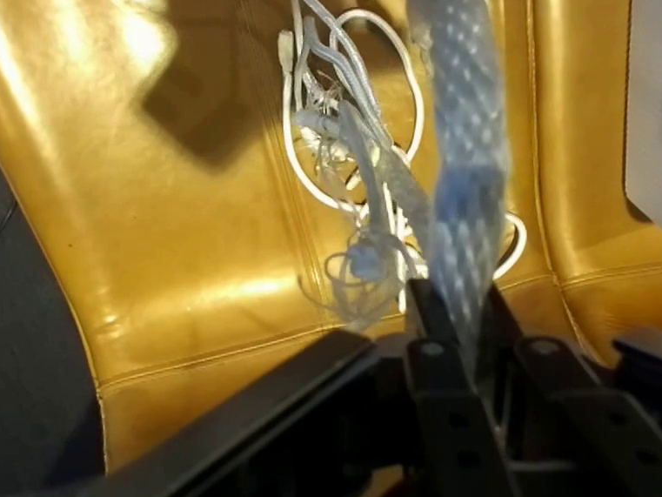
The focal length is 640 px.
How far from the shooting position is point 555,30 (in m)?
0.501

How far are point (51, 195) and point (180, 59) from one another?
152 millimetres

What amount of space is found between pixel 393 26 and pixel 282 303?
252mm

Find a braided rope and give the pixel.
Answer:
[468,117]

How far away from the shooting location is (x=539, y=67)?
1.682 feet

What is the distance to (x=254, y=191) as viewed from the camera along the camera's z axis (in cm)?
53.9

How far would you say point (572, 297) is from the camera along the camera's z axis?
1.876 ft

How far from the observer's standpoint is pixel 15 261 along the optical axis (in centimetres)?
128.7

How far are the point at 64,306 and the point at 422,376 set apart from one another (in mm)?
1340

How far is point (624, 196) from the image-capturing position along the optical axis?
561mm

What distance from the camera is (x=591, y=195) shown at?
55.9 cm

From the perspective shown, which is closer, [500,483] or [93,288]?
[500,483]

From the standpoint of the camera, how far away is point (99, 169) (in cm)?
51.7

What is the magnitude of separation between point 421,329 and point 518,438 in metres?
0.030

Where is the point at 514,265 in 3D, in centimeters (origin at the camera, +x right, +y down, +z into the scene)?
(16.6, 1.6, 57.2)

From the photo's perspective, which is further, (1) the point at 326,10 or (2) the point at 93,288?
(2) the point at 93,288

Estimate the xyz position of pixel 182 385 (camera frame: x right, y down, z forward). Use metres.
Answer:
(-0.131, 0.120, 0.563)

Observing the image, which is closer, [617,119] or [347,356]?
[347,356]
